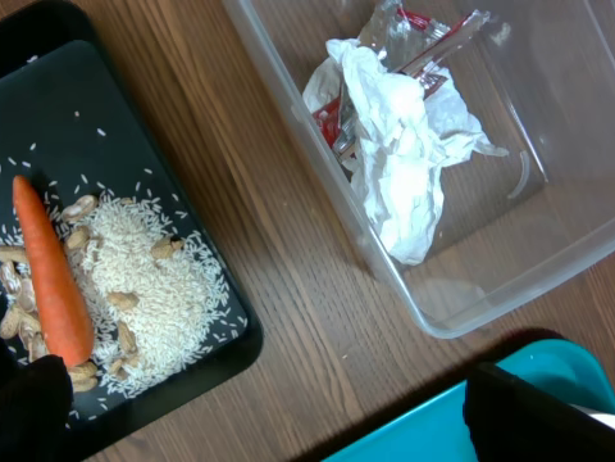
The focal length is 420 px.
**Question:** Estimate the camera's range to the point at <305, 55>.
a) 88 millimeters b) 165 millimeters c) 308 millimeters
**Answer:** c

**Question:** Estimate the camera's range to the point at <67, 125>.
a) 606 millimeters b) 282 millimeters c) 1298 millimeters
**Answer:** b

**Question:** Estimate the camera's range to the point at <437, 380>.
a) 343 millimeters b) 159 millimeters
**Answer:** a

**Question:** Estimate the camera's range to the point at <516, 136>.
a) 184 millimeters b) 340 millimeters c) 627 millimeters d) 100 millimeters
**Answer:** b

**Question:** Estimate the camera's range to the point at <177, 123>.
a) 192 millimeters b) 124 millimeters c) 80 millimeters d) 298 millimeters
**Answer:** d

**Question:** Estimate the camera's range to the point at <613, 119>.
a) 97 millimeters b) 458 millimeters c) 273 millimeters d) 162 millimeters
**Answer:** c

